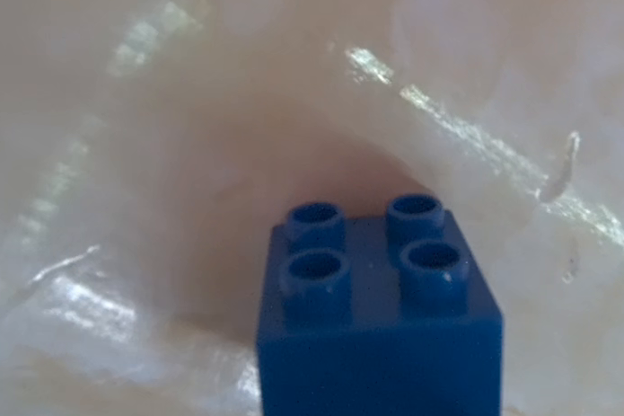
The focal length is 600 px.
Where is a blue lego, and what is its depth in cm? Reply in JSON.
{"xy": [381, 323], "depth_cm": 7.5}
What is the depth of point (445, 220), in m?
0.10
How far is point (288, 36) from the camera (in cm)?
9.9
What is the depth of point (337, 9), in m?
0.10
